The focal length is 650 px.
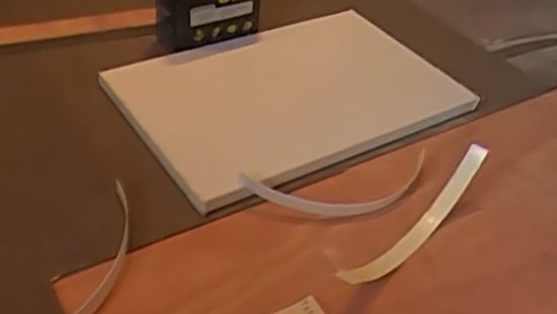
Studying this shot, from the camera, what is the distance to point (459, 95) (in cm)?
99.6

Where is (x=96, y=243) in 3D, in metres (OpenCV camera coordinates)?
(-0.209, 0.099, 0.749)

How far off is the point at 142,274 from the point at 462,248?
1.255ft

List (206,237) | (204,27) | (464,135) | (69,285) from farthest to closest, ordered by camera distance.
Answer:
(204,27) → (464,135) → (206,237) → (69,285)

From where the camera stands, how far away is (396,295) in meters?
0.75

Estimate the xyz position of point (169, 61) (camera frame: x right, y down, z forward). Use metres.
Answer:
(-0.185, -0.161, 1.099)

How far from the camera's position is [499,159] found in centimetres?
92.8

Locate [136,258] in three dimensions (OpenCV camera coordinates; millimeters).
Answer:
(-164, 117, 755)

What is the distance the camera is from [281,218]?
81.5 cm

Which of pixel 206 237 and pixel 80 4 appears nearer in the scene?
pixel 206 237

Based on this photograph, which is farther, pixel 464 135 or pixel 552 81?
pixel 552 81

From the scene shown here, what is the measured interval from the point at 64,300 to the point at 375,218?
1.257ft

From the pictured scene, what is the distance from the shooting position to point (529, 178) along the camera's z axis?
3.081 ft

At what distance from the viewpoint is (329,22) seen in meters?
1.10

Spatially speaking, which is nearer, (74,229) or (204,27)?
(74,229)

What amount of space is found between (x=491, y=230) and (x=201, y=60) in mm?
533

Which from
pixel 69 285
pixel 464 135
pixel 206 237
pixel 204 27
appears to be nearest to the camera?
pixel 69 285

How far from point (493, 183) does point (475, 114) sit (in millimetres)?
141

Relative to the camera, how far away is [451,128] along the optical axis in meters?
0.97

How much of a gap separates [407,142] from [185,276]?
393 millimetres

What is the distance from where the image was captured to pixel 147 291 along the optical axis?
73.3 cm

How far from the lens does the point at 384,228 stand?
81.3 centimetres

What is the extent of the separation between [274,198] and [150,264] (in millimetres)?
170
